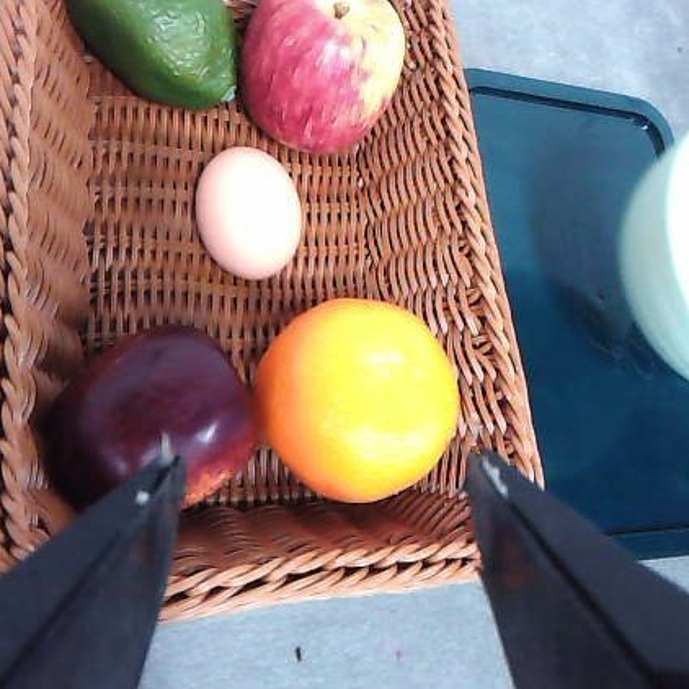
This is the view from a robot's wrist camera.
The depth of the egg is 11.6 inches.
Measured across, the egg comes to 1.7 inches.
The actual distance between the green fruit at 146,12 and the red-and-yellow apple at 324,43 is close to 2.8 inches.
